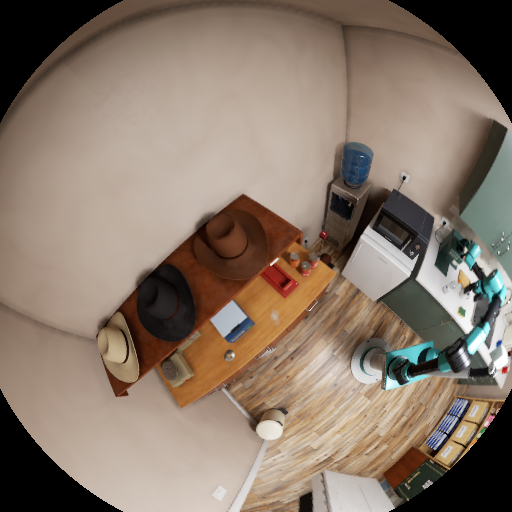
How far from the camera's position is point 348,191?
4.392ft

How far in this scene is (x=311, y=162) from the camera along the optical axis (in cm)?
114.8

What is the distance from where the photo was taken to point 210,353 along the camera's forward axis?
3.378 feet

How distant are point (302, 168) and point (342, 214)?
2.457 ft

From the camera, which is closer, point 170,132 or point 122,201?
point 170,132

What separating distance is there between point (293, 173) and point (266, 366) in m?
1.90

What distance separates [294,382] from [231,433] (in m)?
0.87

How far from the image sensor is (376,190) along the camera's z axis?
137.5 centimetres

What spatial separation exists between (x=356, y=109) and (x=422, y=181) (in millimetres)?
812

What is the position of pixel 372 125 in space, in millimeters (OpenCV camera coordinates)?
(960, -1075, 912)

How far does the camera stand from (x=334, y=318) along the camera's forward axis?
1755 millimetres

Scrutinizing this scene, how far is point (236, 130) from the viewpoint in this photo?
2.100 feet

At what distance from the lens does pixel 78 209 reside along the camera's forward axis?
0.38 metres

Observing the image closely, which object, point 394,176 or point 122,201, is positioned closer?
point 122,201

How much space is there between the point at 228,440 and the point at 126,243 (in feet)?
5.29

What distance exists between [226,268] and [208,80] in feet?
2.56

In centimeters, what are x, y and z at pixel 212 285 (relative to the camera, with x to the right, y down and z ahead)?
(-17.8, 12.1, 69.0)

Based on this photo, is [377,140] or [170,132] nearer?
[170,132]

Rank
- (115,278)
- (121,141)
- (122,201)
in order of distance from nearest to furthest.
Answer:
(121,141) → (122,201) → (115,278)

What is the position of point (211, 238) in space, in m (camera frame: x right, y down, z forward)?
(-0.170, -0.067, 0.648)

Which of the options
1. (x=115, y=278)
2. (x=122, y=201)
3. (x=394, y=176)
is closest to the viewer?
(x=122, y=201)

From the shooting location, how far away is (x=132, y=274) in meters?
0.72

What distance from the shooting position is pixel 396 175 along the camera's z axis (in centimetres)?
106.8
